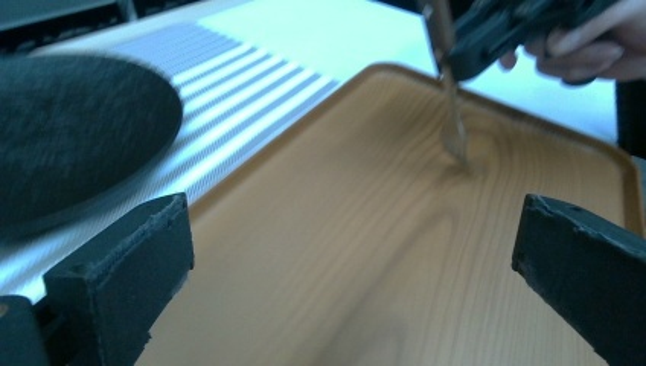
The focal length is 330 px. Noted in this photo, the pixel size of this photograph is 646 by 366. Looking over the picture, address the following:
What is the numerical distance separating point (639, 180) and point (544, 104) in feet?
0.42

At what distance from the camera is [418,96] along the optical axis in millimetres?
350

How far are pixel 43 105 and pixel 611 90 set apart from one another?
60.9 cm

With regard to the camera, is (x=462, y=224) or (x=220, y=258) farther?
(x=462, y=224)

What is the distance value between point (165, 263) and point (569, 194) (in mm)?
309

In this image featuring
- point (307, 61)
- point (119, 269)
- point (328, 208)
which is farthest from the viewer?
point (307, 61)

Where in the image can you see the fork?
[456, 121]

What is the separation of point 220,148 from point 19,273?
0.476 feet

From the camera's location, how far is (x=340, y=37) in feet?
1.46

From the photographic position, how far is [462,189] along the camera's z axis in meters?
0.26

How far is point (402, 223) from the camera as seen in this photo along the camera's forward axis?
0.23 meters

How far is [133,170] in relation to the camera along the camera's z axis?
0.22 m

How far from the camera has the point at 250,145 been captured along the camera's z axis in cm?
27.7

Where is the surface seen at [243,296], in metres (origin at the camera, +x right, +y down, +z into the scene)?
(-0.045, 0.063, 0.185)

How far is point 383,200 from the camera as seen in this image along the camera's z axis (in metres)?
0.24

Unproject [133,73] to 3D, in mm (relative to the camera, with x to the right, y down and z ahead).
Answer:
(-172, -99, 298)

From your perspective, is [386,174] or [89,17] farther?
[89,17]

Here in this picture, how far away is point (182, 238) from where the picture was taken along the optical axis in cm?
7.9
